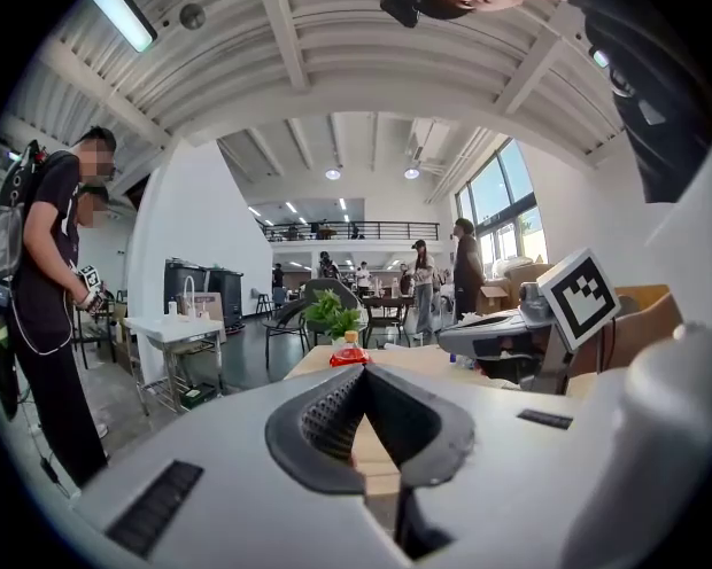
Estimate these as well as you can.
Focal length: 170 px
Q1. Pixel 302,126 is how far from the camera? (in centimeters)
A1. 444.6 centimeters

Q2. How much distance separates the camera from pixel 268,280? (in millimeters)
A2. 4744 millimeters

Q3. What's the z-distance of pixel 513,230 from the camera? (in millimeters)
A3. 3218 millimeters

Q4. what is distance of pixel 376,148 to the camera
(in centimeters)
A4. 522.5 centimeters

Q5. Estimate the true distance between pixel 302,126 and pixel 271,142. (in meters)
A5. 1.366 meters

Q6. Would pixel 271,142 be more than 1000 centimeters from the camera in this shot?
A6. No

